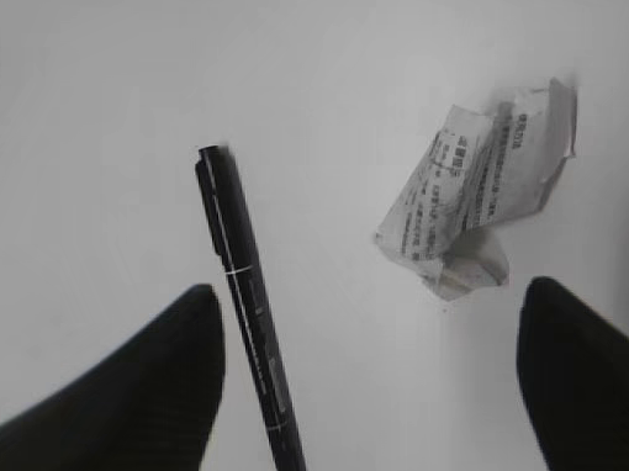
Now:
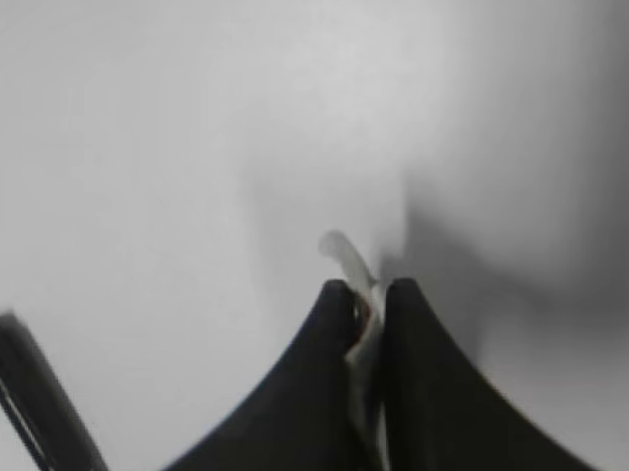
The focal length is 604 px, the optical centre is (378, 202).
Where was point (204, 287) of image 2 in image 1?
[358, 139]
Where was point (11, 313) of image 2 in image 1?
[227, 147]
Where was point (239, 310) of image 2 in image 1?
[379, 157]
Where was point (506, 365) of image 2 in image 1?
[555, 212]
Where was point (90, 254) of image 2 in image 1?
[288, 109]
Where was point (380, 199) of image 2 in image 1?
[488, 86]
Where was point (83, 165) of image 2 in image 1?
[298, 49]
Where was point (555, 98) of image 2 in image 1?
[612, 28]
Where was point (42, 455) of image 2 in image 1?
[227, 242]
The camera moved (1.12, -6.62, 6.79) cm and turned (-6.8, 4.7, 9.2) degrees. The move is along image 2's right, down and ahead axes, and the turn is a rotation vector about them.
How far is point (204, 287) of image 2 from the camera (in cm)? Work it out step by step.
Match in image 1: (358, 139)
Lens distortion: small
Corrected for the turn = (358, 139) rotated by (6.8, -4.7, -9.2) degrees = (291, 73)
Parallax in y = 73 - 287 = -214 px
Pixels from centre = 73 - 202 = -129 px
Depth = (focal length * move down - pixels from centre * move ahead) / parallax = (604 * (-6.62) - (-129) * 6.79) / (-214) = (-3998.48 - (-875.91)) / (-214) = -3122.57 / (-214) = 14.6 cm
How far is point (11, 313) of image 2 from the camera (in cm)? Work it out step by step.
Match in image 1: (227, 147)
Lens distortion: small
Corrected for the turn = (227, 147) rotated by (6.8, -4.7, -9.2) degrees = (157, 102)
Parallax in y = 102 - 313 = -211 px
Pixels from centre = 102 - 202 = -100 px
Depth = (focal length * move down - pixels from centre * move ahead) / parallax = (604 * (-6.62) - (-100) * 6.79) / (-211) = (-3998.48 - (-679)) / (-211) = -3319.48 / (-211) = 15.7 cm
